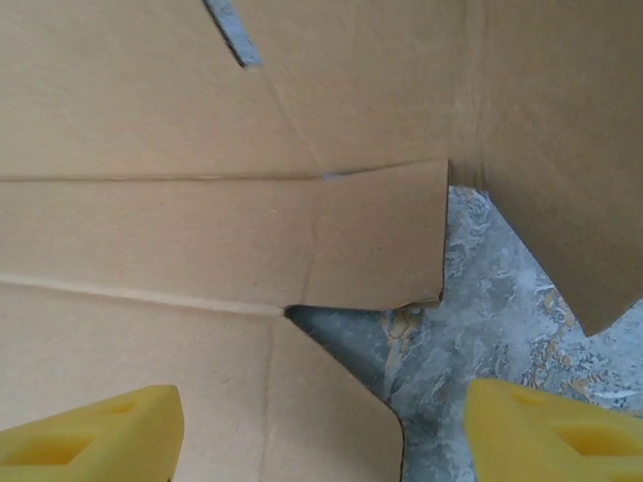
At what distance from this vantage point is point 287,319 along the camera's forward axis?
15.5 cm

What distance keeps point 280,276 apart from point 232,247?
0.079 feet

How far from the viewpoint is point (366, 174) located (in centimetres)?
15.7

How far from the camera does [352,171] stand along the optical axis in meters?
0.159

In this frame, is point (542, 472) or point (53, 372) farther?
point (53, 372)

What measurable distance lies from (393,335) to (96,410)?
0.309ft

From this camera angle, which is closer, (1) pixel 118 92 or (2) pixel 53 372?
(1) pixel 118 92

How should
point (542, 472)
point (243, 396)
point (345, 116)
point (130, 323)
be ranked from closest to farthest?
point (542, 472)
point (345, 116)
point (243, 396)
point (130, 323)

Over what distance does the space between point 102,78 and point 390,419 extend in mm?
137

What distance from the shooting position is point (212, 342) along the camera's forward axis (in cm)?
16.2

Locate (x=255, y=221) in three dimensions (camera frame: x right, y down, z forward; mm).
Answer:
(-26, -8, 168)

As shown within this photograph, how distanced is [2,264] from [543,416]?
0.758 ft

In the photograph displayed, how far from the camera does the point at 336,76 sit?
11.2cm

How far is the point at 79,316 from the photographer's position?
0.182 metres

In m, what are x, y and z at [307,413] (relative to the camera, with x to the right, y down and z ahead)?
(-0.005, 0.058, 0.145)

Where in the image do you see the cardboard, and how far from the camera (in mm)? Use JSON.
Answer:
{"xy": [185, 228], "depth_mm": 177}

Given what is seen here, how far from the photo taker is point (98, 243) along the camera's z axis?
0.619 ft

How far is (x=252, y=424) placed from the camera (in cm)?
14.9
